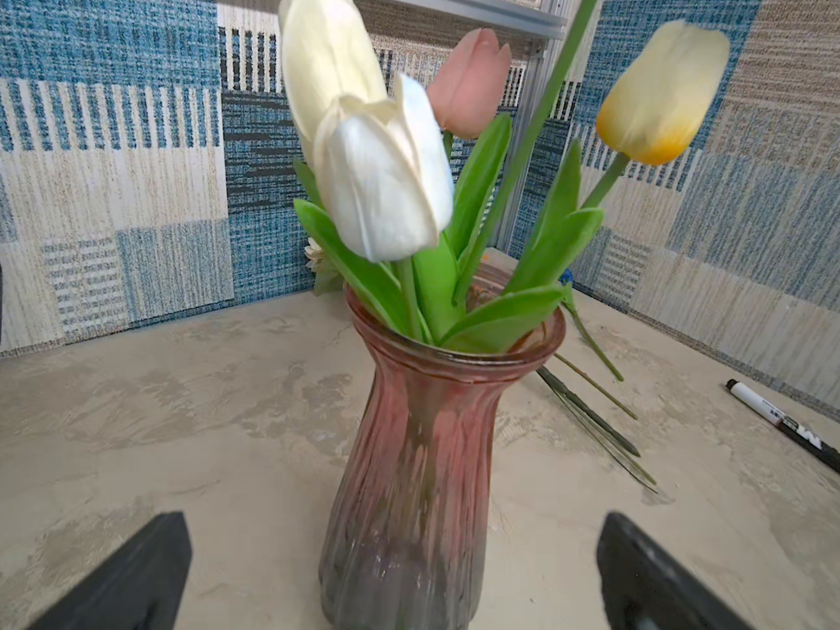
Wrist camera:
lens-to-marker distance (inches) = 20
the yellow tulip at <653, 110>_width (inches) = 1
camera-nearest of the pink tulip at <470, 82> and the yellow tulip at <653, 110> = yellow tulip
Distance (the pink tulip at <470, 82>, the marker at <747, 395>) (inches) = 22
